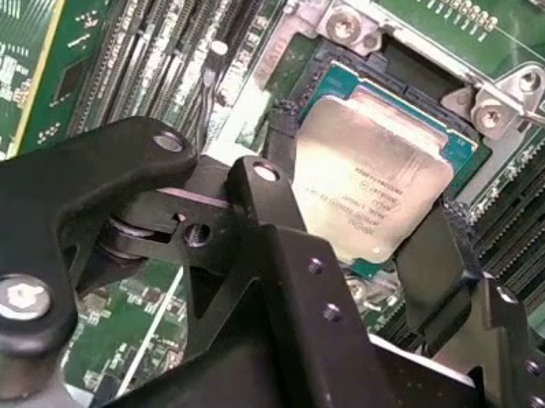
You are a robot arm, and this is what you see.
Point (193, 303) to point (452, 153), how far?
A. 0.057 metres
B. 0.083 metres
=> B
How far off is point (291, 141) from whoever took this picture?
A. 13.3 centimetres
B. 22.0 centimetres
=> A
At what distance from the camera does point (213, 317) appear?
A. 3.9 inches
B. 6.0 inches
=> A
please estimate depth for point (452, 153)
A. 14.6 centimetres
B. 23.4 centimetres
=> A
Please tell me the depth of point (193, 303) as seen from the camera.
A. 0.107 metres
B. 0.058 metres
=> A
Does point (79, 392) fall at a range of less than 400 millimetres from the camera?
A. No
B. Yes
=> B
